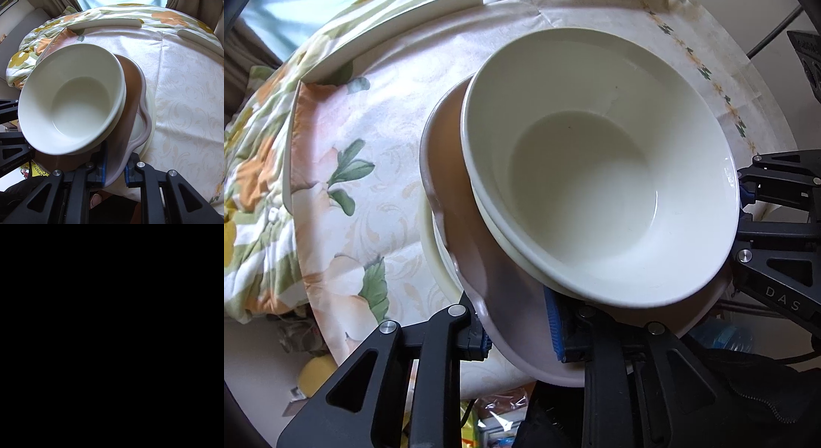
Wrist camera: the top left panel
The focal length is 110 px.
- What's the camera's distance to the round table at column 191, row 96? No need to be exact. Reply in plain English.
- Approximately 153 mm.
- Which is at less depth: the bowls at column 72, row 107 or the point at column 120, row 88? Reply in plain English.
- That's the point at column 120, row 88.
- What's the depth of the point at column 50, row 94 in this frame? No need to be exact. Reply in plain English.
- Looks like 120 mm.
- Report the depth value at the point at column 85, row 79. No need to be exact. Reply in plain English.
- Roughly 125 mm.
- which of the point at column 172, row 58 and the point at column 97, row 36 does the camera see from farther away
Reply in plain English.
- That would be the point at column 97, row 36.
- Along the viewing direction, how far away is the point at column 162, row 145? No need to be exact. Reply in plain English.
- Close to 143 mm.
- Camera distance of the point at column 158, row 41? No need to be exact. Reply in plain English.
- 198 mm or so.
